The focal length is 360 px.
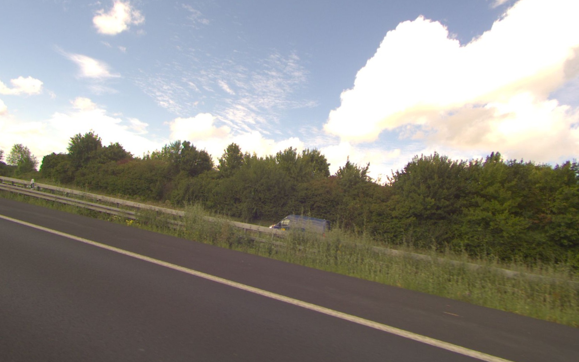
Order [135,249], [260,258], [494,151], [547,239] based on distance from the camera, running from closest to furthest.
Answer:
[135,249] → [260,258] → [547,239] → [494,151]

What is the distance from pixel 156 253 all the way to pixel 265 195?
3820cm

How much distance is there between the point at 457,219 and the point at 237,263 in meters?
35.6

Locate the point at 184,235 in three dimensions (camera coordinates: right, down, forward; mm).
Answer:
(-4006, 1984, 13400)

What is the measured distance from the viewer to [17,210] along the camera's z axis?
13255mm

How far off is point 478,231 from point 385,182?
1237 cm

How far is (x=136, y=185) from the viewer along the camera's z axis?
5266cm

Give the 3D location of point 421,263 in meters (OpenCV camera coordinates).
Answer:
(3.75, 2.27, 10.24)

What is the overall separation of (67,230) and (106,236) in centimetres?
128

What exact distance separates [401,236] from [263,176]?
1837cm

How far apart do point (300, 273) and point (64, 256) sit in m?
4.95

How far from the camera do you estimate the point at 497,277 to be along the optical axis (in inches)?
369

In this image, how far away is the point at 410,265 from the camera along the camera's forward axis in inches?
405

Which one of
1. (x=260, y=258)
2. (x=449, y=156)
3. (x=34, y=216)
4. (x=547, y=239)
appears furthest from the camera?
(x=449, y=156)

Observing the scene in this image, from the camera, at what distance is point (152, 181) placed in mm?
52218

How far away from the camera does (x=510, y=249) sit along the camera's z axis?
36.5m

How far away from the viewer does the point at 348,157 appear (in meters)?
48.4

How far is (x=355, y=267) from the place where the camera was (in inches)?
407

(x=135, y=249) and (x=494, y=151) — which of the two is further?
(x=494, y=151)

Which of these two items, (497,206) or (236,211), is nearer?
(497,206)

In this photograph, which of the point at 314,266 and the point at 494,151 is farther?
the point at 494,151

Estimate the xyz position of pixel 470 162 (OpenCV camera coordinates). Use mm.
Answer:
(20088, -1899, 40930)

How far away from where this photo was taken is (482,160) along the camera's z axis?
40.2 m
